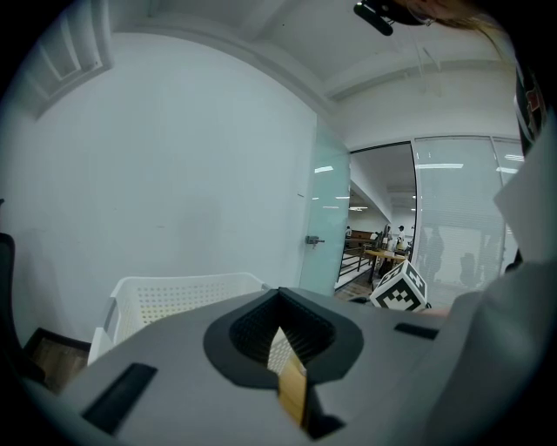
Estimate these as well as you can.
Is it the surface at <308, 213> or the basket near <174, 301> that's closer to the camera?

basket near <174, 301>

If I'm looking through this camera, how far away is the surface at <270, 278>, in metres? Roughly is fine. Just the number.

1.10

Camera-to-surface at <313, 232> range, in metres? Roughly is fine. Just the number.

1.33

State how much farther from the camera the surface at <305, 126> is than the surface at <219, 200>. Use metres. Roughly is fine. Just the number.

0.40

